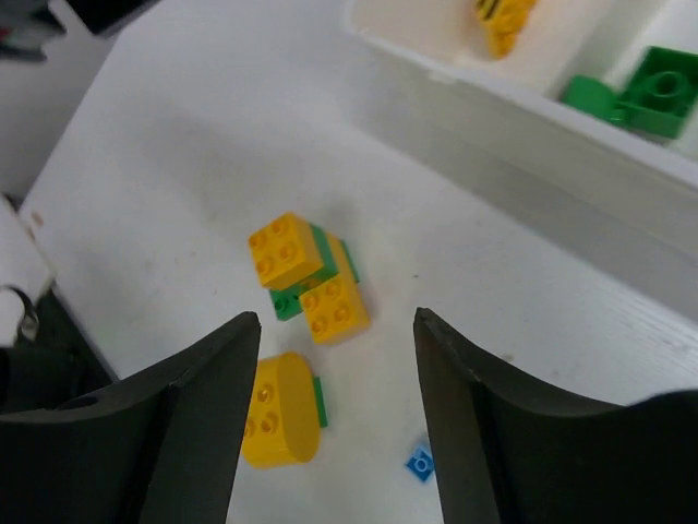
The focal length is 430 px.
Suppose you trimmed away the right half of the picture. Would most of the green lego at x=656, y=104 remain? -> no
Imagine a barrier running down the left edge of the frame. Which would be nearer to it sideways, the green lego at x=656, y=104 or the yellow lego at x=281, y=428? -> the yellow lego
